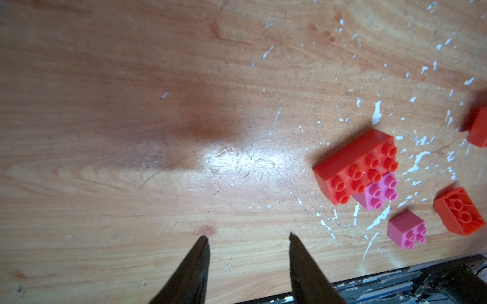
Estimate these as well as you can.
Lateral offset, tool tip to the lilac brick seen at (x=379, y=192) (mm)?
118 mm to the right, approximately.

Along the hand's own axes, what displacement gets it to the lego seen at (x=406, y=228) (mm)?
It's 192 mm to the right, 86 mm down and 78 mm forward in the gripper's frame.

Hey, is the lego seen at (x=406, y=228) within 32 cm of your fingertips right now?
yes

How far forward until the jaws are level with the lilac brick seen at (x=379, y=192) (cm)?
About 5.5 cm, forward only.

